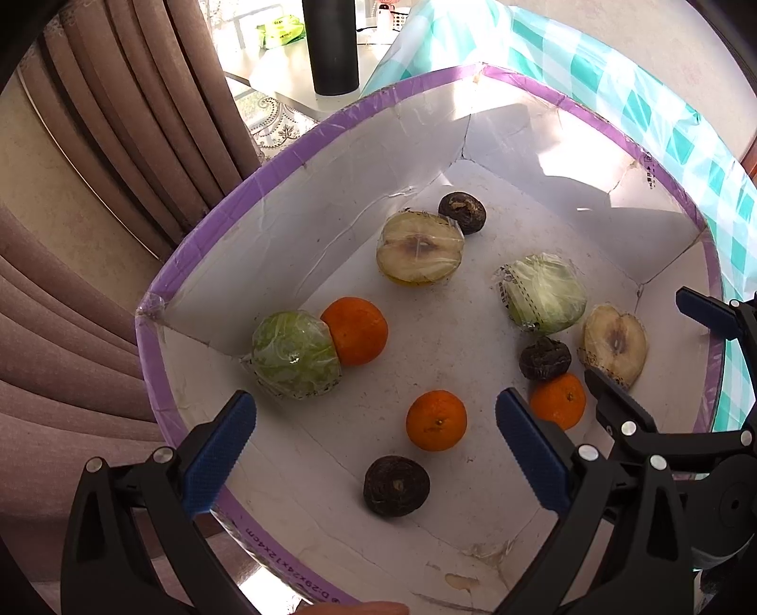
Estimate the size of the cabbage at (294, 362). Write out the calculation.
Physical size ≈ 5.3 cm
Edges: (279, 312), (305, 397)
Apparent size = sqrt((305 - 279)^2 + (397 - 312)^2) = 89 px
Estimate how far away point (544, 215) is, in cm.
24.3
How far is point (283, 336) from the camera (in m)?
0.157
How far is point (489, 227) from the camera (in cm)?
24.0
